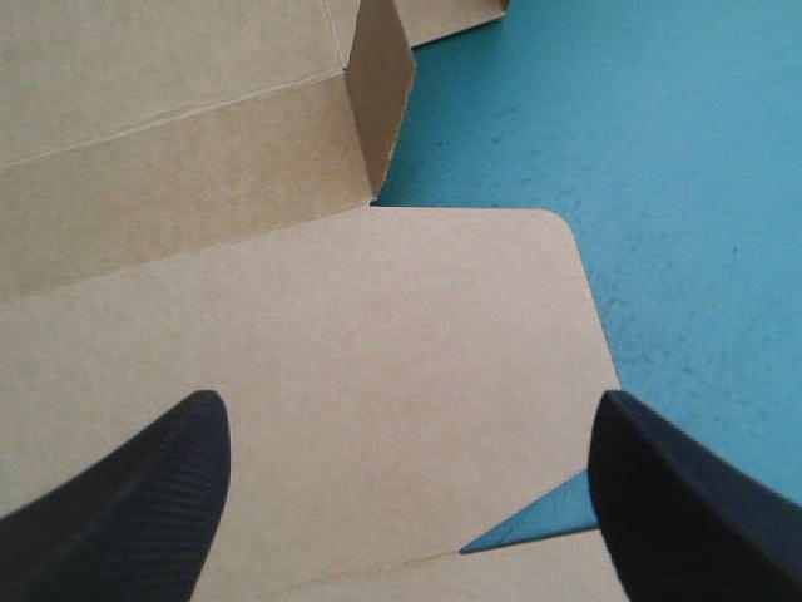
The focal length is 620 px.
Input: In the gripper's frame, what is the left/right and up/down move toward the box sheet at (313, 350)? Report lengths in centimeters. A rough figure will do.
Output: left 5 cm / down 9 cm
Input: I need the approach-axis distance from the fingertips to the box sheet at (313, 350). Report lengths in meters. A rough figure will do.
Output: around 0.20 m
